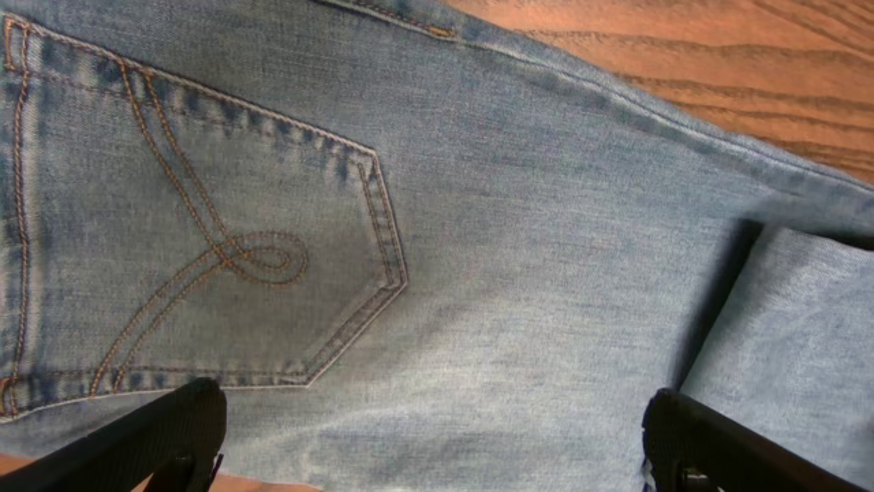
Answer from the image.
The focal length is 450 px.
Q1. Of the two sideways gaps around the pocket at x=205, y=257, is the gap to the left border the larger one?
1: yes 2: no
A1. 2

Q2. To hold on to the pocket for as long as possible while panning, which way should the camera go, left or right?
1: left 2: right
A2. 1

